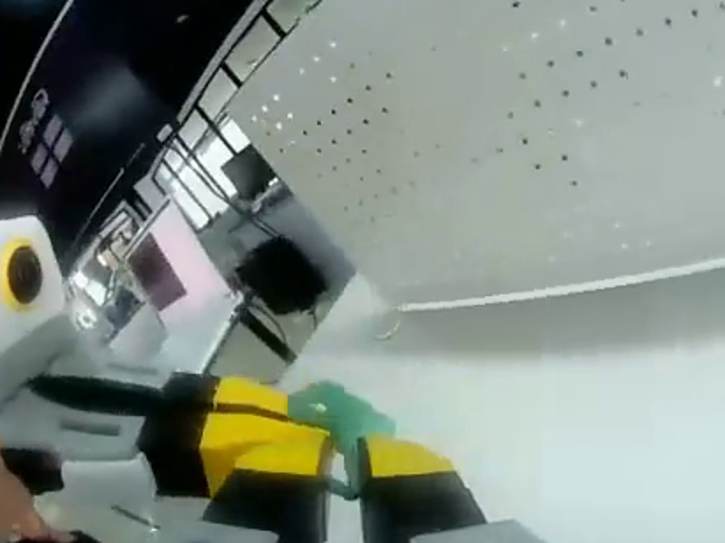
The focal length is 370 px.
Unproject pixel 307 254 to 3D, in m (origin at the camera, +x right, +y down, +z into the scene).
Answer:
(-0.398, -0.122, 2.710)

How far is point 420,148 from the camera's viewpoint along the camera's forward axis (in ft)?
1.108

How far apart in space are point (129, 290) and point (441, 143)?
4563 millimetres

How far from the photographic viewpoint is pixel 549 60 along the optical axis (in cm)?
21.9

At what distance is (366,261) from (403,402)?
0.197 metres

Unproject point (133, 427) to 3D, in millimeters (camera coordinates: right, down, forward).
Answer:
(-82, 58, 108)

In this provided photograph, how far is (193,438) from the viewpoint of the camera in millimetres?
111

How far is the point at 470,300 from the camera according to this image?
1.515ft

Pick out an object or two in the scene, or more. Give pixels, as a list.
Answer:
- green hook assembly [341,415]

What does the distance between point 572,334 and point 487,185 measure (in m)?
0.170

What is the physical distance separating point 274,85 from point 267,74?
0.014 m

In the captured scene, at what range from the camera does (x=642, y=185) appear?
243mm

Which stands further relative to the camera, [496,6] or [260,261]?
[260,261]

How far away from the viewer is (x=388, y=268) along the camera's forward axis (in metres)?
0.496

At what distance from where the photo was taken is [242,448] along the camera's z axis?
0.375 ft

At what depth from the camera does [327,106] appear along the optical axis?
0.351 meters

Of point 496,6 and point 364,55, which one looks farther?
point 364,55

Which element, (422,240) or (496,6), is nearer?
(496,6)
